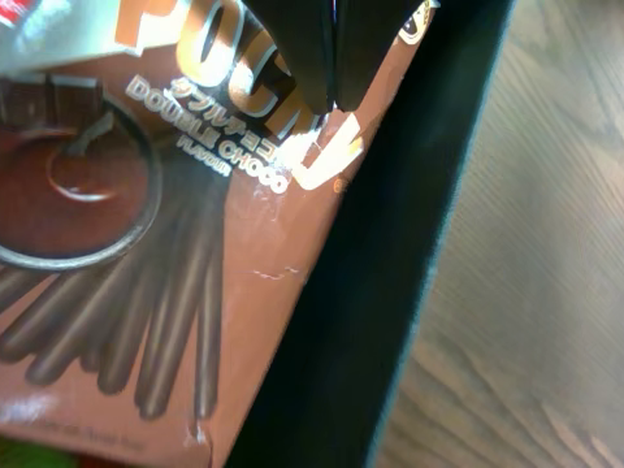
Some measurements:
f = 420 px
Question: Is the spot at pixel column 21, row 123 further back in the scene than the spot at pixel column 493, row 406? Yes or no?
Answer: No

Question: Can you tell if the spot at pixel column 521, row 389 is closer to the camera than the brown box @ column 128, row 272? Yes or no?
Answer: No

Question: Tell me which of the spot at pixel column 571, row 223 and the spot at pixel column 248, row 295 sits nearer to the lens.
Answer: spot at pixel column 248, row 295

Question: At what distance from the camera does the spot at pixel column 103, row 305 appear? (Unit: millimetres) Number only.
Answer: 86

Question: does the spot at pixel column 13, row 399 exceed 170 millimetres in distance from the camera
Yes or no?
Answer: No

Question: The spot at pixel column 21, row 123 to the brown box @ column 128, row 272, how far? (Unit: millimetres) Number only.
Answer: 33

